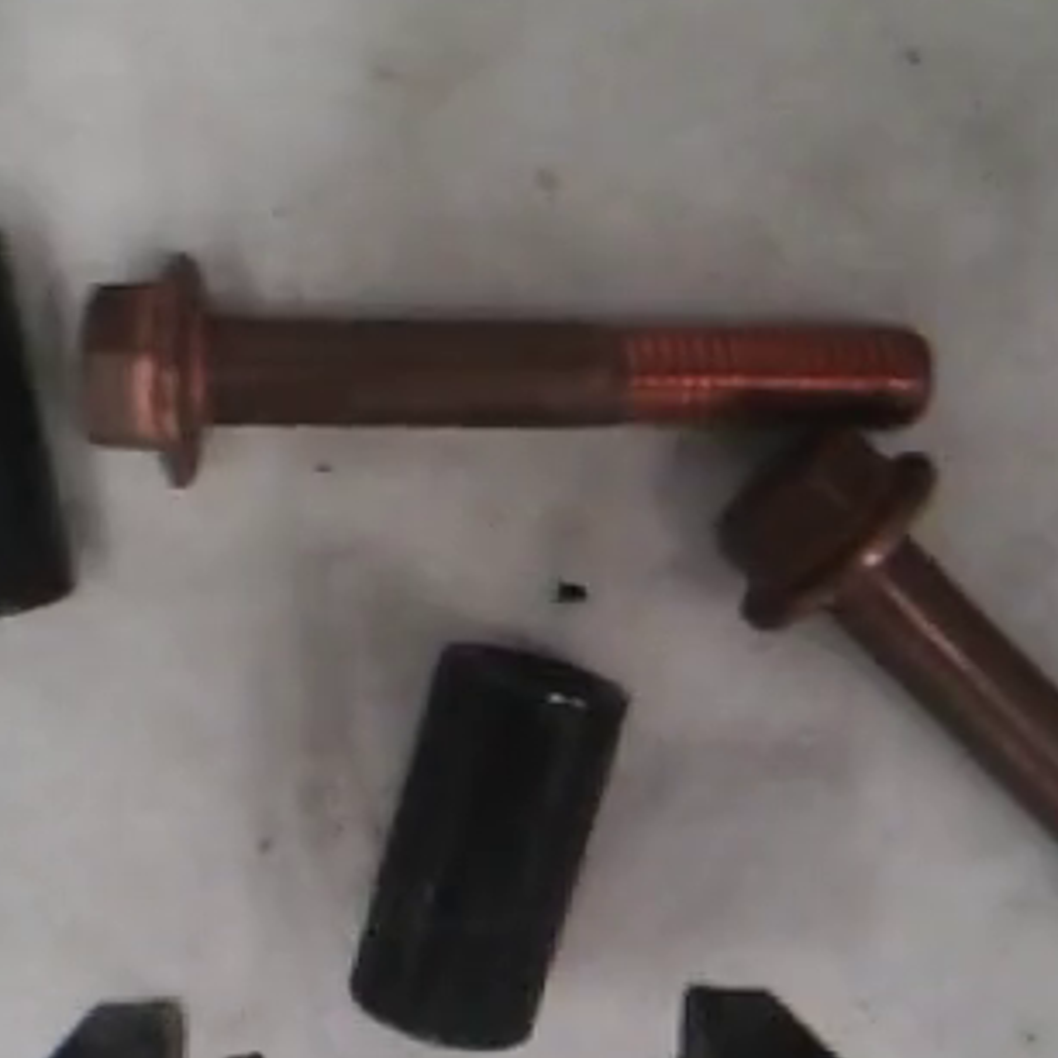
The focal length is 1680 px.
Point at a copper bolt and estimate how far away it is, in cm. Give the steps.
Pixel: (180, 367)
Edges: (84, 372), (932, 372)
Size in pixels = 932 - 84 = 848 px
Actual size ~ 7.0 cm
Depth = focal length * actual size / size in pixels = 1680 * 7.0 / 848 = 13.9 cm
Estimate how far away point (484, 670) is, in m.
0.14
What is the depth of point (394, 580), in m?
0.15
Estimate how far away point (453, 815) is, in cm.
14.1
